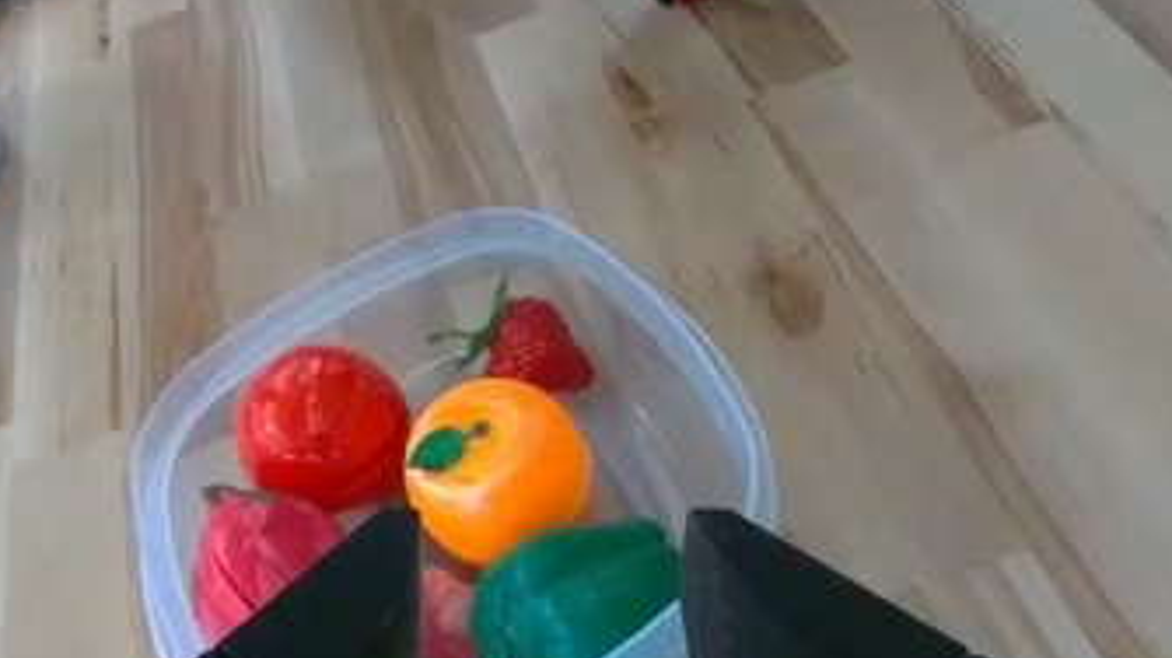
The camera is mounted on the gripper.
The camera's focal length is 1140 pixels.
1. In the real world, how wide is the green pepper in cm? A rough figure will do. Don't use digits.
three centimetres
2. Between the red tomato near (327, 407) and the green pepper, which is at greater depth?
the red tomato
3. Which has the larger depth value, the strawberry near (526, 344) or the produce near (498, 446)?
the strawberry
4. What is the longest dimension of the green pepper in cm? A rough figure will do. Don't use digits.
five centimetres
